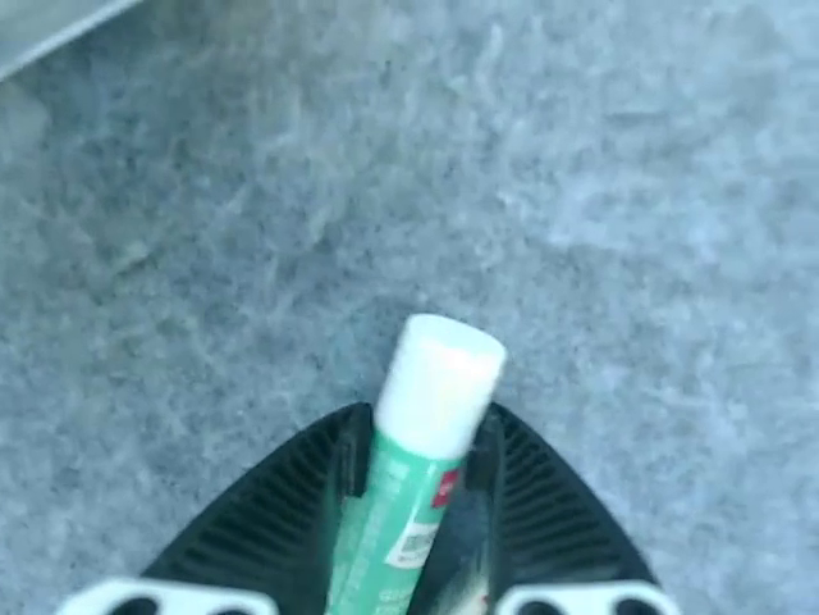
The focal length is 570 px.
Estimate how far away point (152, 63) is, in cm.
11.4
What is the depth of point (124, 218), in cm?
12.3
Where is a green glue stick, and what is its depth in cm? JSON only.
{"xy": [422, 436], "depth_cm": 10.7}
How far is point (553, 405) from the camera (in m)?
0.119
